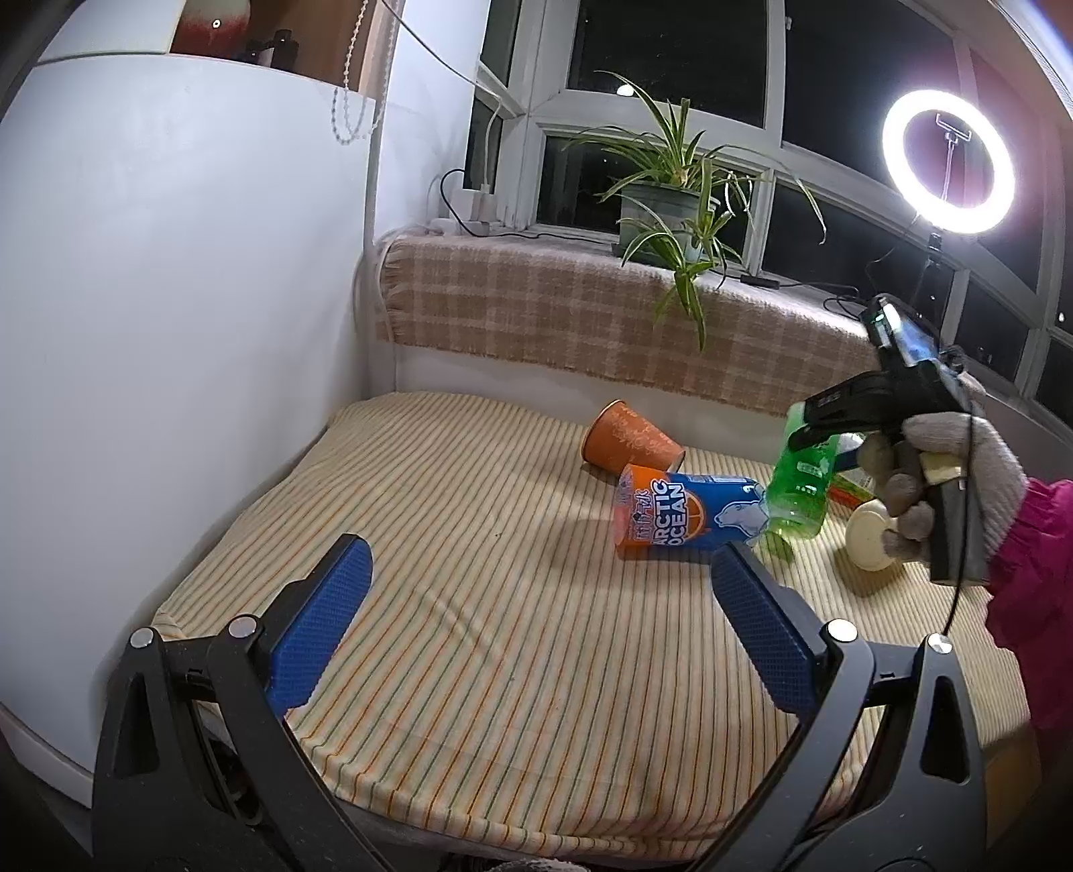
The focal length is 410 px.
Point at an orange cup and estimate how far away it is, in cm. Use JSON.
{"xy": [631, 440], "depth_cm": 37.1}
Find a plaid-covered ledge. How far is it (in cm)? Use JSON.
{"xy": [571, 309], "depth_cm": 44.9}
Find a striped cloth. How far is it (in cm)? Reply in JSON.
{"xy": [470, 604], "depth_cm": 25.2}
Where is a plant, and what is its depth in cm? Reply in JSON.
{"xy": [671, 202], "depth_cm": 46.9}
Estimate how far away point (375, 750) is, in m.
0.152
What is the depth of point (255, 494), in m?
0.346
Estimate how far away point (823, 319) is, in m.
0.395
